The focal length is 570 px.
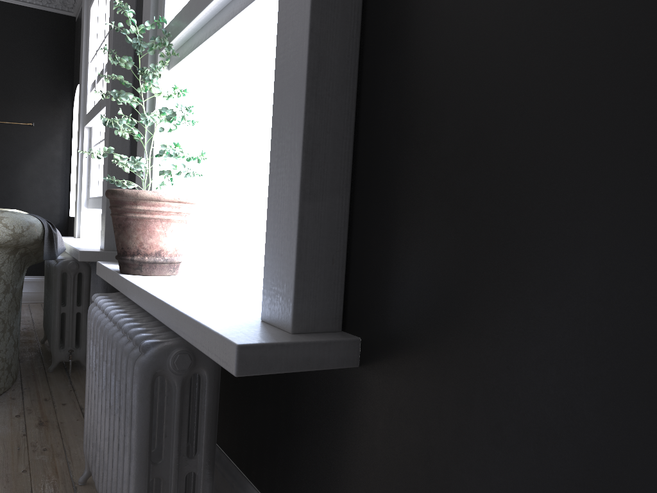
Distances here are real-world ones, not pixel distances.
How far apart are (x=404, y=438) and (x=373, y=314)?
266 mm

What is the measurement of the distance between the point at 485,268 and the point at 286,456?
3.02 feet

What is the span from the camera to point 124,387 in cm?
170

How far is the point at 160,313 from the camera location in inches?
66.5

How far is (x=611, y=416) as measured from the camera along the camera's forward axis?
758 mm

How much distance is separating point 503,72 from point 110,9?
350cm

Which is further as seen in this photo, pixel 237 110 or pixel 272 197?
pixel 237 110

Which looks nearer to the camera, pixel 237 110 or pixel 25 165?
pixel 237 110

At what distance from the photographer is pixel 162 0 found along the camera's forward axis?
2586 millimetres

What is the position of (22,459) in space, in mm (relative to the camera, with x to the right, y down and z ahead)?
(-1411, 929, 2626)

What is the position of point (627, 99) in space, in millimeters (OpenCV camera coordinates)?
(394, -209, 749)

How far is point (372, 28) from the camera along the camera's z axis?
1.28 metres

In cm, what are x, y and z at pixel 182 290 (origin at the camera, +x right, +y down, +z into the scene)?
(-50, 11, 193)

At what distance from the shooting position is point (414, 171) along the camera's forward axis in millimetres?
1136

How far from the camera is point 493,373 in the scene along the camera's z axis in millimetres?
941

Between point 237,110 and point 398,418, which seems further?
point 237,110

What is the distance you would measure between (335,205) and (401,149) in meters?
0.22

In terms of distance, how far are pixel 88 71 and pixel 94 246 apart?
1843 millimetres

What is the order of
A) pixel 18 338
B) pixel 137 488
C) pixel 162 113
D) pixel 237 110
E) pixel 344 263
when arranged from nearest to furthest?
1. pixel 344 263
2. pixel 137 488
3. pixel 162 113
4. pixel 237 110
5. pixel 18 338

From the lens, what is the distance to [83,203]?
5.08 m

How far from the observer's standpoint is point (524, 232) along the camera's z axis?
892 millimetres

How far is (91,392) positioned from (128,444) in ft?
2.33

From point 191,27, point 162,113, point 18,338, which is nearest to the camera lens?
point 191,27
